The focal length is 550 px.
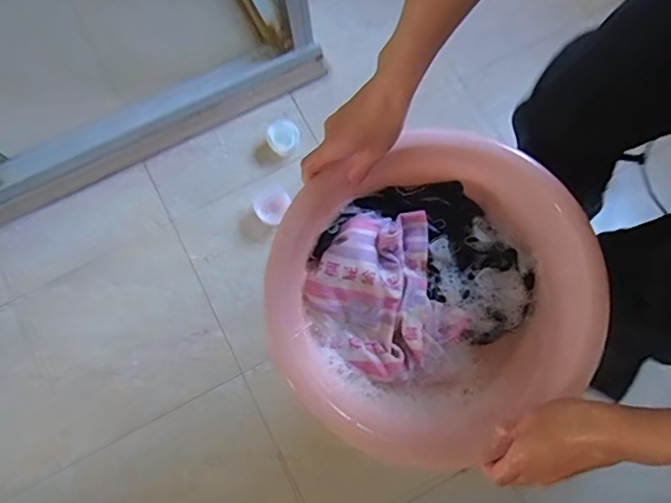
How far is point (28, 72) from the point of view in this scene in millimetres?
1272

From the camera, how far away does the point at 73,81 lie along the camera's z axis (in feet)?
4.36

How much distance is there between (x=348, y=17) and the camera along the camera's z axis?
3.632 feet

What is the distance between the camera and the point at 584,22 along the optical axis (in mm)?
1056

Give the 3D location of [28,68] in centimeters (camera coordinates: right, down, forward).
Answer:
(-69.2, -41.4, 127.0)

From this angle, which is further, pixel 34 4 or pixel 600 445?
pixel 34 4

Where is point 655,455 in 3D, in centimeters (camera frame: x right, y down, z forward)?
(21.7, 13.8, 36.4)

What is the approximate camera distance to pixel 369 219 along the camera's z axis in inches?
22.70

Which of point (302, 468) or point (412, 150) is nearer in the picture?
point (412, 150)

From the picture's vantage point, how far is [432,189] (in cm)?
59.8

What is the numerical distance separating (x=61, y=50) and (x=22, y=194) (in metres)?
0.51

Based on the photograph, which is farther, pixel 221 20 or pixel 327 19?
pixel 221 20

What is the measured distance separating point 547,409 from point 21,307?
876mm

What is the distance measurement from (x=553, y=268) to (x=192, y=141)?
70.6cm

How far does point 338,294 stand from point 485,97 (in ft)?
2.21

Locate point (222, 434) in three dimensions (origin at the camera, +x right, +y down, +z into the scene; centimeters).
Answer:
(-17.9, 29.3, 88.7)

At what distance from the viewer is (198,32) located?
1422 millimetres

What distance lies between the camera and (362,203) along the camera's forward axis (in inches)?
23.52

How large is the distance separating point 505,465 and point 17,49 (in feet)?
4.29

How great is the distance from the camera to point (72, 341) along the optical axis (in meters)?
0.95

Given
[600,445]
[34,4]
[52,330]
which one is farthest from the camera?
[34,4]

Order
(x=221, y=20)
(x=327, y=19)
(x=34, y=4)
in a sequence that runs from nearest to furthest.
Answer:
1. (x=327, y=19)
2. (x=34, y=4)
3. (x=221, y=20)

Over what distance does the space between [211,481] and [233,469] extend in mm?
40
